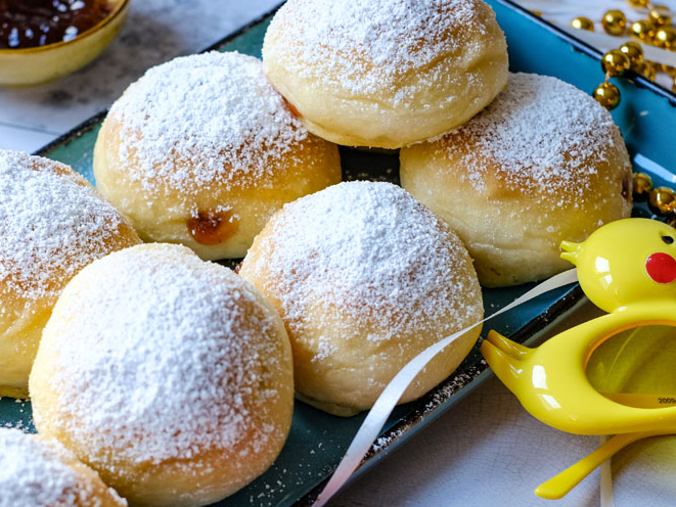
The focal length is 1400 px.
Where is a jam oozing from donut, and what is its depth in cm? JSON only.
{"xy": [212, 226], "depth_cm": 41.8}
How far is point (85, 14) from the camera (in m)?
0.495
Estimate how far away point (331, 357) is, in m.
0.379
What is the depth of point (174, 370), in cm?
34.9
